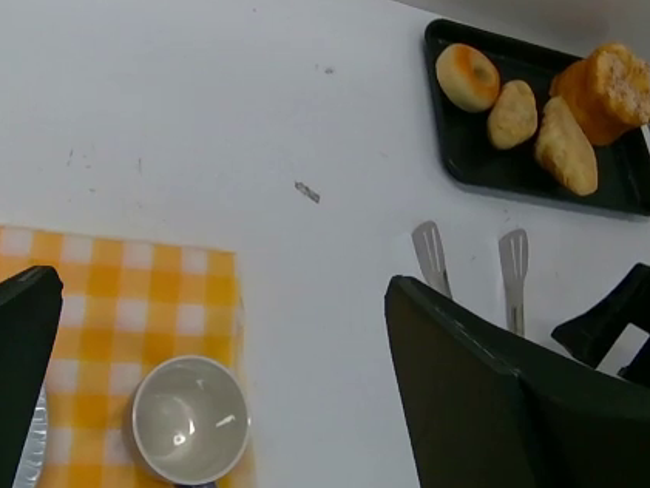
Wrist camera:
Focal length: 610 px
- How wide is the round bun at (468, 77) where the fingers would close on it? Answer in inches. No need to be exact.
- 3 inches
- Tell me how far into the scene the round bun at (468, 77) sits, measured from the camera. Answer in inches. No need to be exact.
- 28 inches
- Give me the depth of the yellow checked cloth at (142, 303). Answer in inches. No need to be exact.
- 20 inches
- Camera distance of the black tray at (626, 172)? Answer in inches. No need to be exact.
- 32 inches
